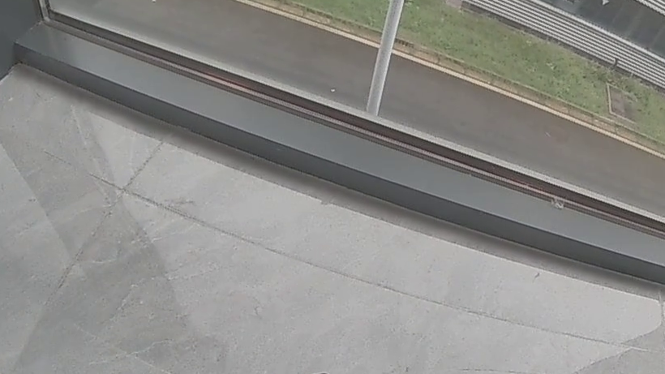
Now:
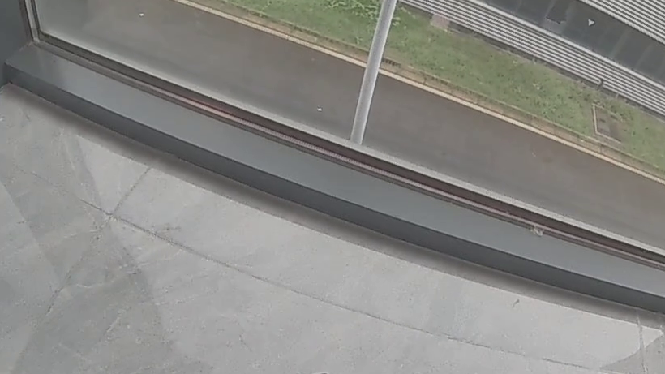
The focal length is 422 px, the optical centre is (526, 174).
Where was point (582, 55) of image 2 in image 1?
[598, 33]
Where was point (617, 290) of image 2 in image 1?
[632, 269]
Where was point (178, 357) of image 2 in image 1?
[198, 337]
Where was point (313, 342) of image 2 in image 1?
[329, 316]
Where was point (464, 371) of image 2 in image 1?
[480, 349]
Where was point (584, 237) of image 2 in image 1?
[599, 216]
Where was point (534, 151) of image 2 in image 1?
[550, 130]
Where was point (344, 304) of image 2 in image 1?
[361, 283]
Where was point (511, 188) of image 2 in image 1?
[526, 167]
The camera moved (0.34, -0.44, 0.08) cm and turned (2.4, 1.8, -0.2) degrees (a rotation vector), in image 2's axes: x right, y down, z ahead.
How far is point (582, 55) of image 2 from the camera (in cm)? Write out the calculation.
In image 1: (598, 33)
Lens distortion: small
Corrected for the turn = (598, 33) rotated by (-2.4, -1.8, 0.2) degrees = (584, 53)
Disparity in x = 584 − 582 = 2 px, too small to triangulate
Estimated depth ≈ 49.4 cm
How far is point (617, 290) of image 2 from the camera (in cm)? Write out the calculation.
In image 1: (632, 269)
Lens distortion: small
Corrected for the turn = (632, 269) rotated by (-2.4, -1.8, 0.2) degrees = (619, 287)
Disparity in y = 287 − 290 = -3 px, too small to triangulate
Estimated depth ≈ 64.5 cm
